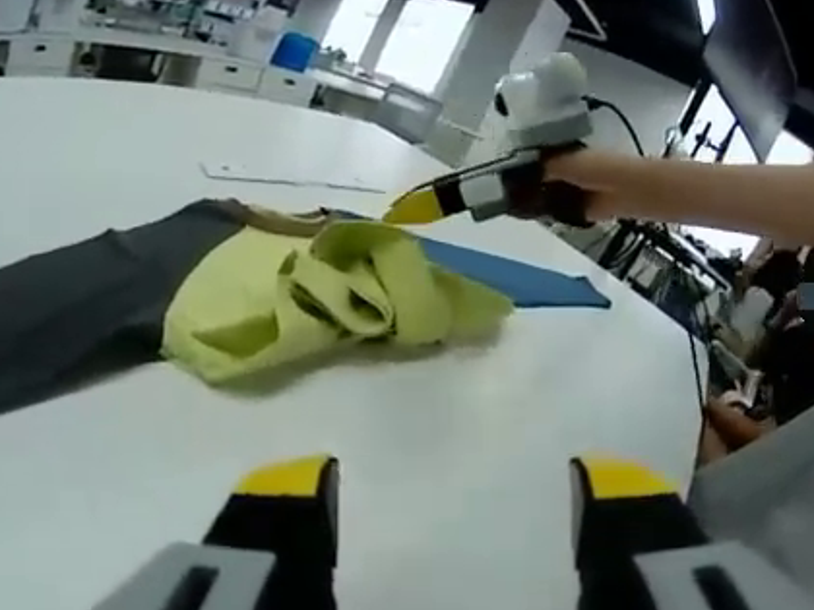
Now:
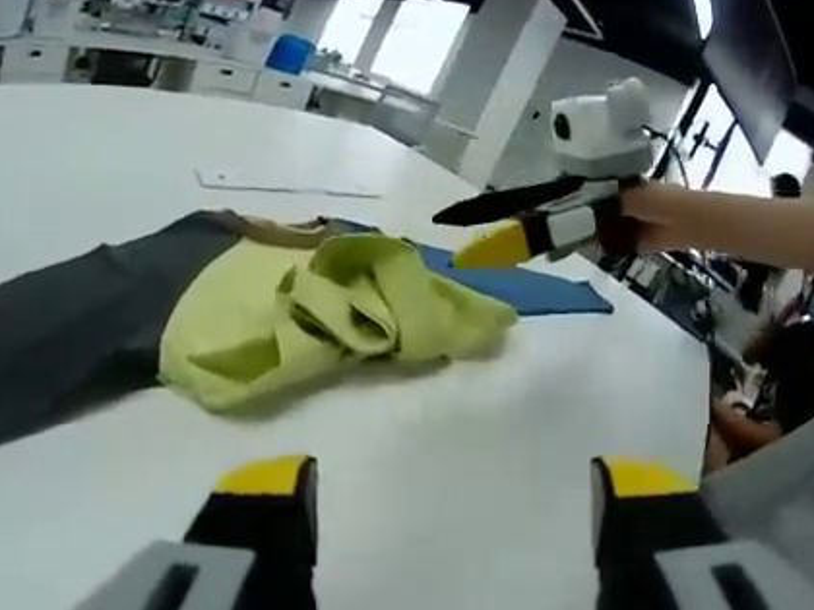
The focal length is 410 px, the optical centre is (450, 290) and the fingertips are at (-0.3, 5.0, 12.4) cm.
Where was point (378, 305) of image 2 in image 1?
[376, 289]
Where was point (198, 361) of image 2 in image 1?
[202, 337]
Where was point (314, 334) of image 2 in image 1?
[313, 313]
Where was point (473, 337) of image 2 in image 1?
[469, 325]
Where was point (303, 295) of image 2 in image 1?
[303, 276]
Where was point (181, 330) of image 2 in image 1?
[184, 308]
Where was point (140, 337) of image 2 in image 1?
[144, 314]
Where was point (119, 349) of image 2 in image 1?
[123, 325]
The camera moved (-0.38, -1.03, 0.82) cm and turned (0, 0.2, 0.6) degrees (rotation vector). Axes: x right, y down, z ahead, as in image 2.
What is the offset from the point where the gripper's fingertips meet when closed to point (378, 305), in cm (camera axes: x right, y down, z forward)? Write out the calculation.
Match in image 1: (376, 289)
Lens distortion: small
Corrected for the turn = (376, 289) rotated by (0, -0.2, -0.6) degrees = (375, 290)
Parallax in y = 290 - 305 = -15 px
Pixels from centre = 290 - 290 = 0 px
Depth = (focal length · move down - pixels from centre · move ahead) / parallax = (410 · (-1.03) - 0 · 0.82) / (-15) = (-422.3 - 0) / (-15) = -422.3 / (-15) = 28.2 cm
Right of the camera = (x - centre x) · depth / focal length = (378 - 450) · 28.2 / 410 = -5.0 cm
Down from the camera = (y - centre y) · depth / focal length = (305 - 290) · 28.2 / 410 = 1.0 cm
Offset = (right, down, depth) - fingertips = (-5.0, 1.0, 28.2) - (-0.3, 5.0, 12.4) = (-4.7, -4.0, 15.8) cm
Between the fingers? no
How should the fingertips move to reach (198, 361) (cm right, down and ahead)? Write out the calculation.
Match in image 1: (202, 337)
Lens distortion: too large to triangulate
Depth ≈ 19.4 cm
Right of the camera ≈ -14.0 cm
Down from the camera ≈ 3.9 cm
Offset = (right, down, depth) - fingertips = (-14.0, 3.9, 19.4) - (-0.3, 5.0, 12.4) = (-13.7, -1.1, 7.0) cm
Between the fingers? no
